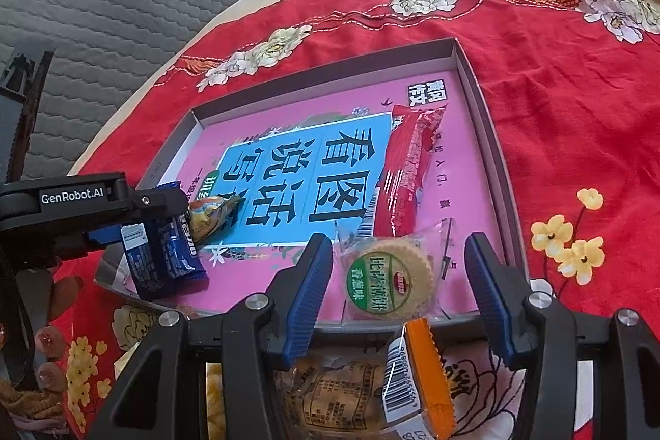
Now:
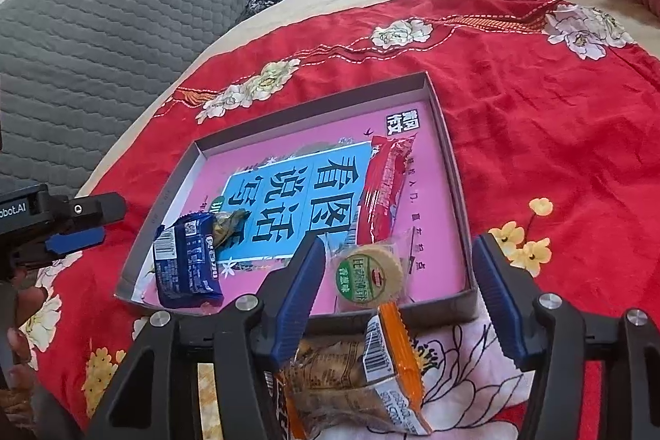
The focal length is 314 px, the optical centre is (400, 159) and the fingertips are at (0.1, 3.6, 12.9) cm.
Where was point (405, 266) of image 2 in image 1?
[436, 267]
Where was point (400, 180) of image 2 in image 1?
[426, 158]
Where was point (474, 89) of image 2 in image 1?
[509, 62]
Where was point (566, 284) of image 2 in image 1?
[623, 295]
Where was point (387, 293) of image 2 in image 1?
[412, 302]
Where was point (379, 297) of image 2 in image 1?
[402, 307]
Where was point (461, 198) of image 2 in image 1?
[509, 183]
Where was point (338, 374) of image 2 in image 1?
[349, 411]
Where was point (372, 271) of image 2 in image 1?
[394, 275]
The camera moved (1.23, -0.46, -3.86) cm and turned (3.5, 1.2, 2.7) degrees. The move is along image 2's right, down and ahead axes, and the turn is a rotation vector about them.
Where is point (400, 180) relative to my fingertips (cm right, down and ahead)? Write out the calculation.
Match in image 1: (426, 158)
Lens distortion: small
Corrected for the turn = (426, 158) rotated by (-3.5, -1.2, -2.7) degrees = (420, 176)
Shift in x = 420 - 400 = 20 px
Pixels from centre = 420 - 400 = 20 px
Depth = (focal length * move right - pixels from centre * move ahead) / shift = (314 * 1.23 - 20 * (-3.86)) / 20 = (386.22 - (-77.2)) / 20 = 463.42 / 20 = 23.2 cm
Right of the camera = (x - centre x) * depth / focal length = (400 - 400) * 23.2 / 314 = 0.0 cm
Down from the camera = (y - centre y) * depth / focal length = (180 - 159) * 23.2 / 314 = 1.6 cm
From the fingertips = (right, down, depth) - fingertips = (0.0, 1.6, 23.2) - (0.1, 3.6, 12.9) = (-0.1, -2.0, 10.3) cm
Between the fingers? no
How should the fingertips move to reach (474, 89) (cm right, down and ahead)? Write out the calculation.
Match in image 1: (509, 62)
Lens distortion: too large to triangulate
Estimated depth ~ 30.3 cm
Right of the camera ~ 7.4 cm
Down from the camera ~ -7.0 cm
From the fingertips = (right, down, depth) - fingertips = (7.4, -7.0, 30.3) - (0.1, 3.6, 12.9) = (7.3, -10.6, 17.4) cm
Between the fingers? no
